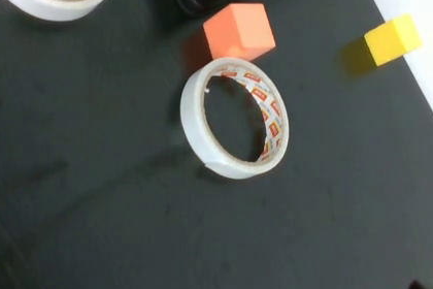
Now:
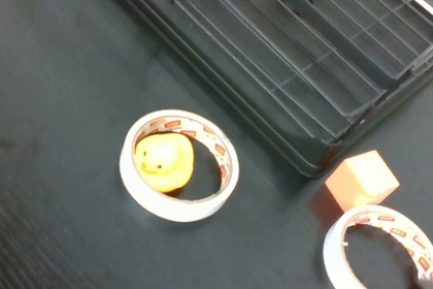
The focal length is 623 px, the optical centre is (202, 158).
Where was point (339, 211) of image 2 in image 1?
[209, 57]
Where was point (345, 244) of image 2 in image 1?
[206, 90]
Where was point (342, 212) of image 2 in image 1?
[212, 59]
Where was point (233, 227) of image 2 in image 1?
[94, 41]
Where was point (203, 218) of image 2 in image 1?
[63, 21]
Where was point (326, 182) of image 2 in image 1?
[204, 24]
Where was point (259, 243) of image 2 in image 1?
[118, 66]
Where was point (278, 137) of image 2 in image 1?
out of view
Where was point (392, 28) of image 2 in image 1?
out of view
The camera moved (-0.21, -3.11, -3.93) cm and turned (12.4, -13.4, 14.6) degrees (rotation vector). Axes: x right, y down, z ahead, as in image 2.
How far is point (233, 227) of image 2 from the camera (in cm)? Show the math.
Match in image 1: (94, 41)
Lens distortion: small
With the camera's turn undone = (94, 41) rotated by (-12.4, 13.4, -14.6) degrees = (232, 189)
Disparity in y = 189 − 227 = -38 px
Pixels from centre = 189 − 158 = 31 px
Depth = (focal length × move down − pixels from centre × move ahead) ÷ disparity = (623 × (-3.11) − 31 × (-3.93)) ÷ (-38) = (-1937.53 − (-121.83)) ÷ (-38) = -1815.7 ÷ (-38) = 47.8 cm
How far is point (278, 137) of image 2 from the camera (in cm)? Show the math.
Match in image 1: out of view, so can't triangulate
Depth ≈ 53.8 cm
